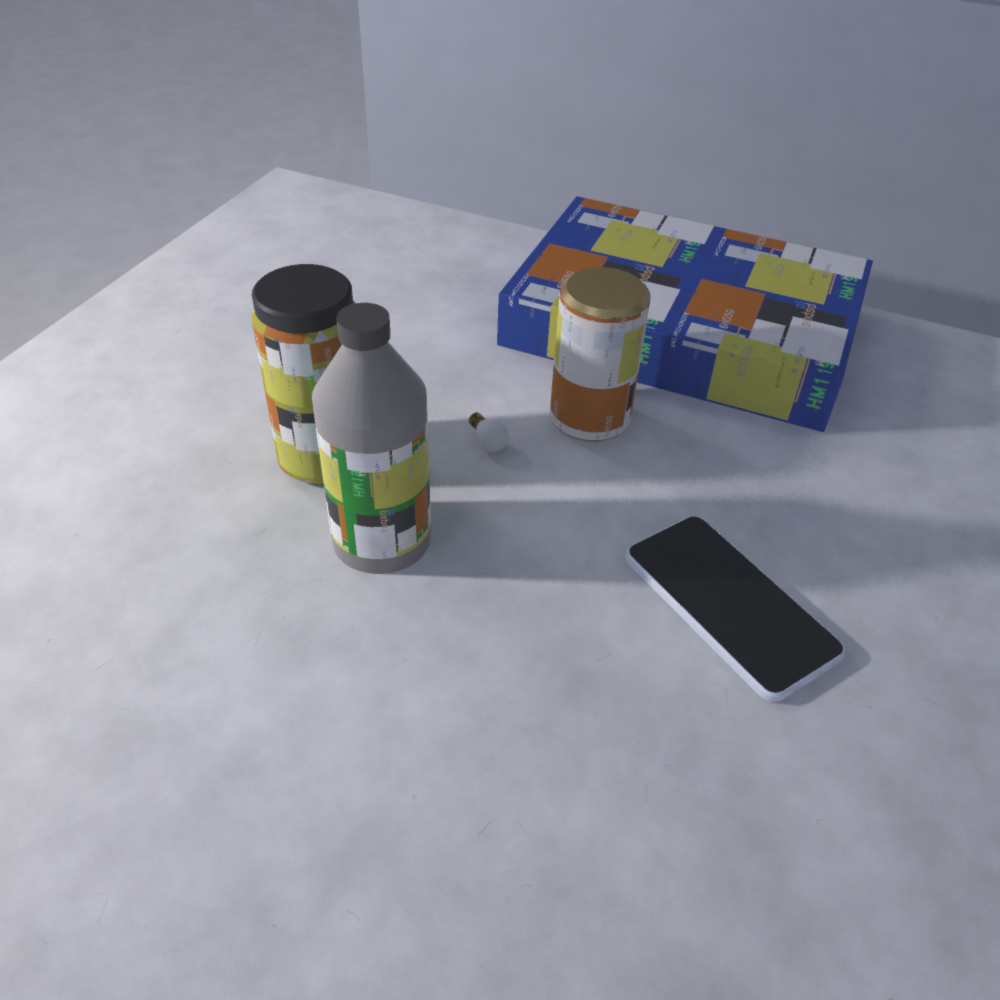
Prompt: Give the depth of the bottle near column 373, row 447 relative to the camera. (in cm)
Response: About 55.3 cm.

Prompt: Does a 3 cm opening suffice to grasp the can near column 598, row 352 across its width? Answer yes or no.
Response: No.

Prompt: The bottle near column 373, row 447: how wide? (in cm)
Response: About 6.6 cm.

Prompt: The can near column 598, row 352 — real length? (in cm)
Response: About 13.1 cm.

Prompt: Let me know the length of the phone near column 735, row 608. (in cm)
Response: About 14.5 cm.

